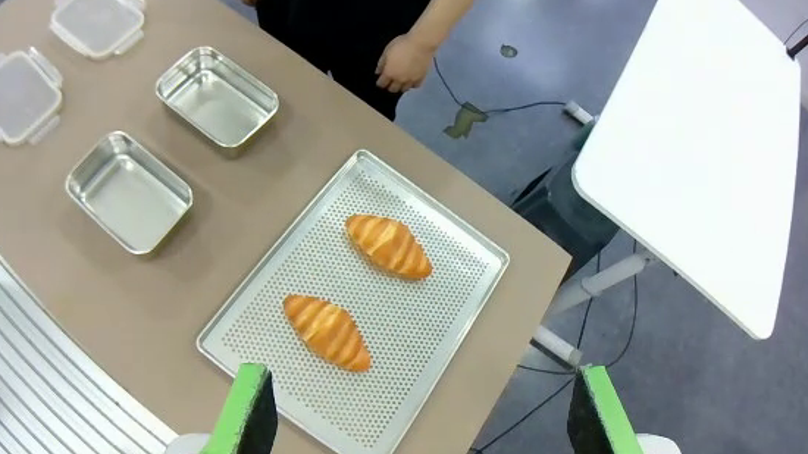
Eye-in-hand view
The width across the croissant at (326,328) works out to 7.0 cm.
